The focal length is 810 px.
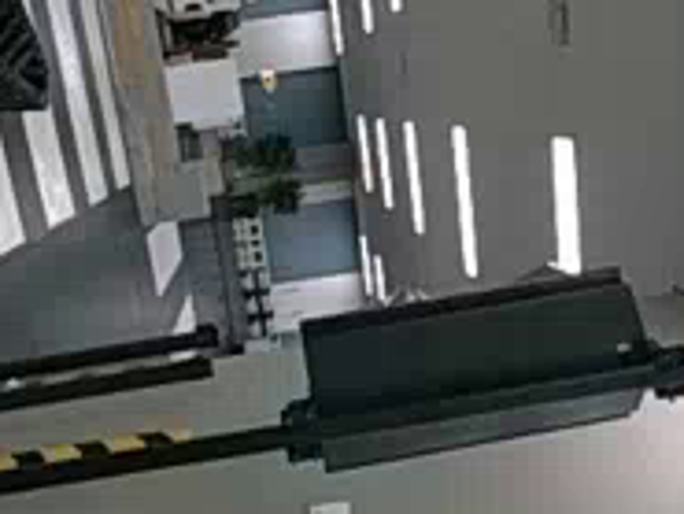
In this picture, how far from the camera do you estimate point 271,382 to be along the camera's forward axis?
2842 mm

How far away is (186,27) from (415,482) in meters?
8.541

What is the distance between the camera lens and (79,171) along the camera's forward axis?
15.826 ft

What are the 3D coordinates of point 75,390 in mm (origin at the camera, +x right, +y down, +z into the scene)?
(-769, 387, 2301)

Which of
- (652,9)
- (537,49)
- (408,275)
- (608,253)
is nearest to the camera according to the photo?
(652,9)

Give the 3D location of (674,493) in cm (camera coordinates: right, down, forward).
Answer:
(107.6, 76.7, 252.6)

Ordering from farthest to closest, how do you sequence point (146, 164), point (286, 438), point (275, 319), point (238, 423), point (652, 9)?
point (275, 319)
point (146, 164)
point (652, 9)
point (238, 423)
point (286, 438)

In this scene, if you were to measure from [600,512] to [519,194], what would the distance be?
2.991 metres

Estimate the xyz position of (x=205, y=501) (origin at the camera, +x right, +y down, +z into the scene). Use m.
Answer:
(-0.425, 0.759, 2.442)

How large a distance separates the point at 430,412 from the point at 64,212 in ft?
10.812

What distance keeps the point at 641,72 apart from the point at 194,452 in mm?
2609

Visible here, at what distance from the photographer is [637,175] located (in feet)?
11.378

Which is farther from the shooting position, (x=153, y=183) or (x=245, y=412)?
(x=153, y=183)

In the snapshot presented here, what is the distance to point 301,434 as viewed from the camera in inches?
61.27

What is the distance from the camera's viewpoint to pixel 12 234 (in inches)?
136.65

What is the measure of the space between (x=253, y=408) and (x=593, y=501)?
3.746 ft

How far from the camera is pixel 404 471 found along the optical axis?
2.475 metres

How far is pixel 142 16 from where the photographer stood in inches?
298.00

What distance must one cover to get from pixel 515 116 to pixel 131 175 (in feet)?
10.178

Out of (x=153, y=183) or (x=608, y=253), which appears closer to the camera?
(x=608, y=253)

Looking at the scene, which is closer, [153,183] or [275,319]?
[153,183]

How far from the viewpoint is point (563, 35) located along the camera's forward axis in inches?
162.36

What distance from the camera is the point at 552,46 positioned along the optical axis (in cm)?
430.7
